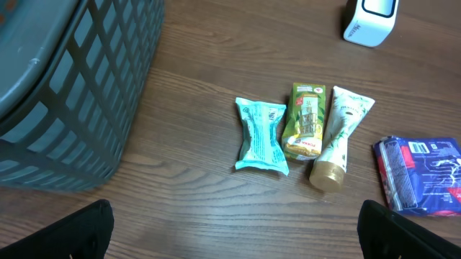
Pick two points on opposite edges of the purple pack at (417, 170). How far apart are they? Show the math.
True size ≈ 12.1 cm
Opposite edges: (417, 139), (417, 214)
Apparent size = 214 - 139 = 75 px
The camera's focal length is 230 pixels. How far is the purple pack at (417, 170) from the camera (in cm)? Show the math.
Distance from the camera = focal length × true size / apparent size = 230 × 12.1 / 75 = 37.1 cm
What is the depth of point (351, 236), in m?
0.36
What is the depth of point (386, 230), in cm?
7.6
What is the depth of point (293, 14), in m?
0.54
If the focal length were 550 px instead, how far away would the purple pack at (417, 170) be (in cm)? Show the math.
Distance from the camera = focal length × true size / apparent size = 550 × 12.1 / 75 = 88.7 cm
